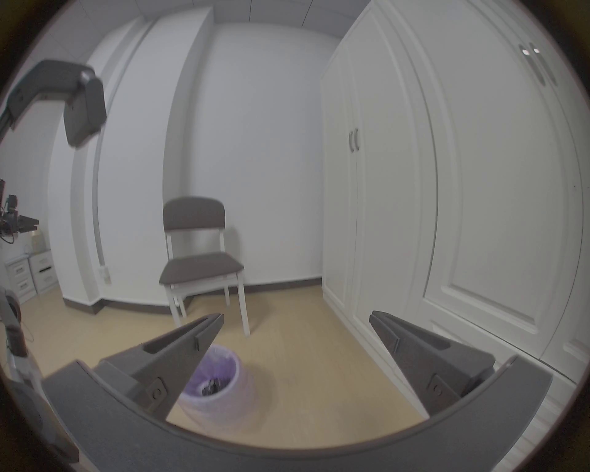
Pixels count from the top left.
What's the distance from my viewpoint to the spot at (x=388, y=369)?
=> 49.7 cm
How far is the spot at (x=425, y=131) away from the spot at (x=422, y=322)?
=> 57.8 cm
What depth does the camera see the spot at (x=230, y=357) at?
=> 42.7 cm
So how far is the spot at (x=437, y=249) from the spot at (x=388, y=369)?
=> 55.7 cm
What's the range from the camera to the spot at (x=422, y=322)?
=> 37.3 cm
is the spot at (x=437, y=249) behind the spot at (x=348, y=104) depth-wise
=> no
